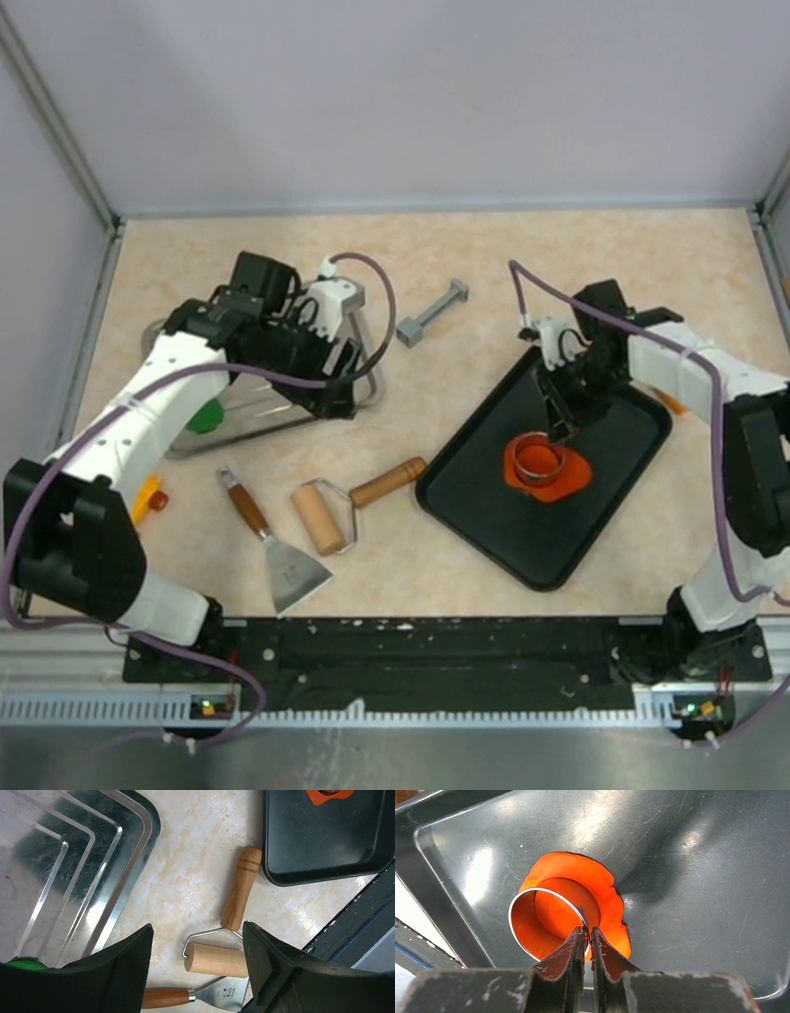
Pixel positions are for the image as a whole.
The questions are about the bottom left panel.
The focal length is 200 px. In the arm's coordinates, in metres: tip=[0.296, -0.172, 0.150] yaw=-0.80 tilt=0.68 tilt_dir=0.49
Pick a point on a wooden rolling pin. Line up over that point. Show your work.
Wooden rolling pin: at (217, 960)
Where the gripper would land: (179, 894)
Error right in the image ≈ 0.049 m
Error up in the image ≈ -0.089 m
Image right, in the arm's axes = (cos(yaw), sin(yaw)) = (cos(-0.80), sin(-0.80)) = (0.697, -0.717)
Image up, in the arm's axes = (-sin(yaw), cos(yaw)) = (0.717, 0.697)
Move = error right × image right + error up × image up = 0.049 × (0.697, -0.717) + (-0.089) × (0.717, 0.697) = (-0.030, -0.097) m
New position = tip + move = (0.296, -0.172) + (-0.030, -0.097) = (0.266, -0.269) m
Distance to move = √((-0.030)² + (-0.097)²) = 0.102 m
Lined up already (within 0.02 m)? 0.102 ≥ 0.02, so no
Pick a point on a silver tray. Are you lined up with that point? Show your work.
Silver tray: at (93, 859)
Where the gripper would land: (179, 894)
Error right in the image ≈ -0.104 m
Error up in the image ≈ 0.048 m
Image right, in the arm's axes = (cos(yaw), sin(yaw)) = (cos(-0.80), sin(-0.80)) = (0.697, -0.717)
Image up, in the arm's axes = (-sin(yaw), cos(yaw)) = (0.717, 0.697)
Move = error right × image right + error up × image up = -0.104 × (0.697, -0.717) + 0.048 × (0.717, 0.697) = (-0.038, 0.108) m
New position = tip + move = (0.296, -0.172) + (-0.038, 0.108) = (0.258, -0.064) m
Distance to move = √((-0.038)² + 0.108²) = 0.114 m
Lined up (within 0.02 m)? 0.114 ≥ 0.02, so no
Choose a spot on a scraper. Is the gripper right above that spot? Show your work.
Scraper: at (220, 994)
Where the gripper would land: (179, 894)
Error right in the image ≈ 0.066 m
Error up in the image ≈ -0.174 m
Image right, in the arm's axes = (cos(yaw), sin(yaw)) = (cos(-0.80), sin(-0.80)) = (0.697, -0.717)
Image up, in the arm's axes = (-sin(yaw), cos(yaw)) = (0.717, 0.697)
Move = error right × image right + error up × image up = 0.066 × (0.697, -0.717) + (-0.174) × (0.717, 0.697) = (-0.079, -0.169) m
New position = tip + move = (0.296, -0.172) + (-0.079, -0.169) = (0.217, -0.341) m
Distance to move = √((-0.079)² + (-0.169)²) = 0.187 m
Lined up (within 0.02 m)? 0.187 ≥ 0.02, so no
